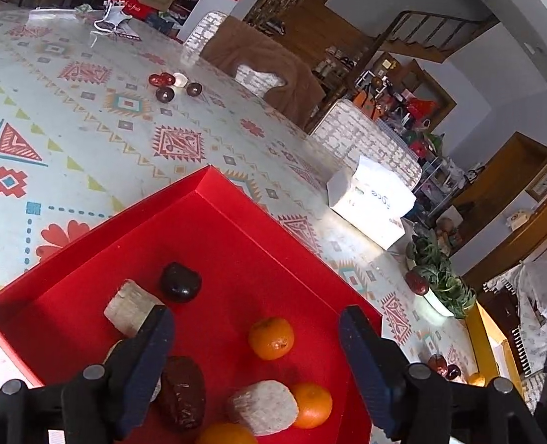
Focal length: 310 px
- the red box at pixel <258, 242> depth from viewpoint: 30.3 centimeters.
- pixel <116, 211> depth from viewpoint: 22.4 centimeters.
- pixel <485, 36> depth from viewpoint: 285.8 centimeters.
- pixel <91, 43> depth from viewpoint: 40.0 centimeters.
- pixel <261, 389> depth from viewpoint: 16.1 centimeters.
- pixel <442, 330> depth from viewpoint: 47.7 centimeters.
